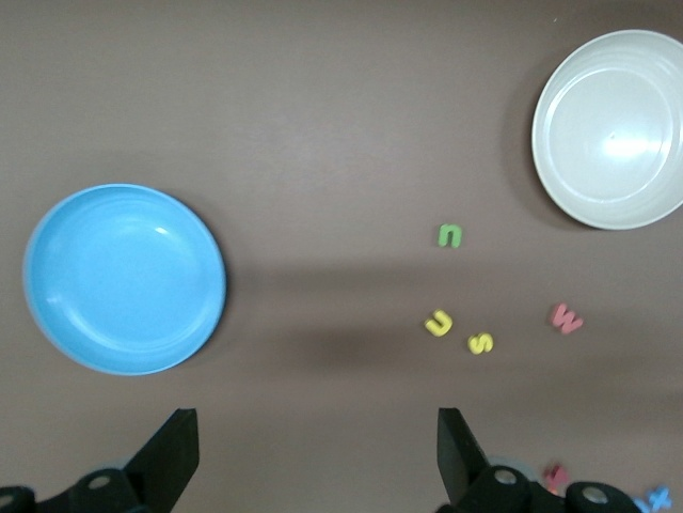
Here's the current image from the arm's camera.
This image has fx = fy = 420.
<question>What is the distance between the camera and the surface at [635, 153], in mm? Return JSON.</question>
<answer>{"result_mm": 443}</answer>
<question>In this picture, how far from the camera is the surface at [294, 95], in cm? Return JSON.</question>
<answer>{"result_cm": 42.5}</answer>
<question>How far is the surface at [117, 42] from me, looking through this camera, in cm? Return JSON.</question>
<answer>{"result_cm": 41.0}</answer>
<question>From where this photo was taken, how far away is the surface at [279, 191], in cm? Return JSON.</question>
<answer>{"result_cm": 43.7}</answer>
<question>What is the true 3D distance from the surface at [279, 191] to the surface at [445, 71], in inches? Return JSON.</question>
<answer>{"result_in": 8.4}</answer>
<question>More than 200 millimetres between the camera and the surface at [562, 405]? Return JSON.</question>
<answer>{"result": true}</answer>
